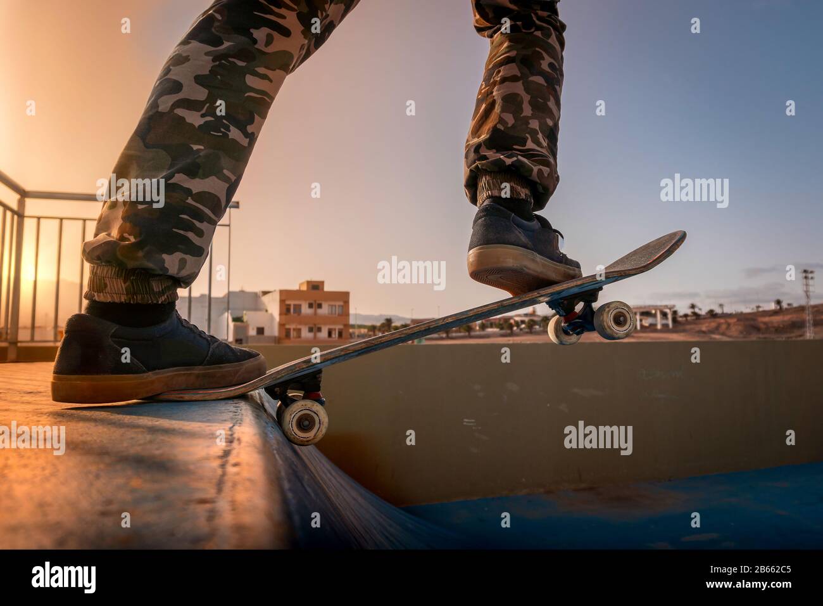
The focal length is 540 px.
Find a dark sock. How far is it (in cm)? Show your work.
Position in the image: (131, 312)
Opposite edges: (85, 311), (173, 312)
Apparent size = sqrt((173 - 85)^2 + (312 - 311)^2) = 88 px
Physical size ≈ 10.8 cm
Depth = focal length * physical size / apparent size = 540 * 10.8 / 88 = 66.3 cm
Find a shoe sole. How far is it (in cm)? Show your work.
Position in the image: (151, 383)
Opposite edges: (51, 391), (265, 369)
Apparent size = sqrt((265 - 51)^2 + (391 - 369)^2) = 215 px
Physical size ≈ 26.9 cm
Depth = focal length * physical size / apparent size = 540 * 26.9 / 215 = 67.6 cm
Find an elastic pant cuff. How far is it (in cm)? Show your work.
Position in the image: (129, 286)
Opposite edges: (89, 283), (180, 287)
Apparent size = sqrt((180 - 89)^2 + (287 - 283)^2) = 91 px
Physical size ≈ 10.9 cm
Depth = focal length * physical size / apparent size = 540 * 10.9 / 91 = 64.7 cm
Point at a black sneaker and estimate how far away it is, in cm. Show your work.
Position in the image: (145, 361)
Opposite edges: (54, 362), (263, 361)
Apparent size = sqrt((263 - 54)^2 + (362 - 361)^2) = 209 px
Physical size ≈ 26.1 cm
Depth = focal length * physical size / apparent size = 540 * 26.1 / 209 = 67.4 cm
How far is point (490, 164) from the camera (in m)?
0.86
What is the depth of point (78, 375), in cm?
65.9
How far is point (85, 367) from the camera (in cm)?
65.6
